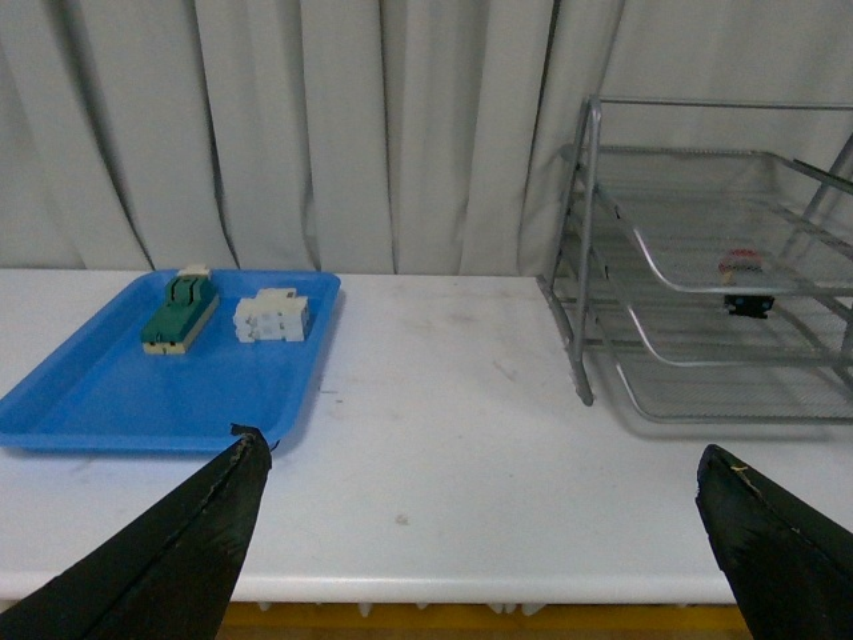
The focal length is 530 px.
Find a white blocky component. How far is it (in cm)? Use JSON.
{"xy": [273, 314], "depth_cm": 60.3}
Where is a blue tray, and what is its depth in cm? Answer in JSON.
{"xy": [99, 396], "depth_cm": 52.7}
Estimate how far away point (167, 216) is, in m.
0.71
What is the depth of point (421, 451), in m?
0.47
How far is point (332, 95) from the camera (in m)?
0.62
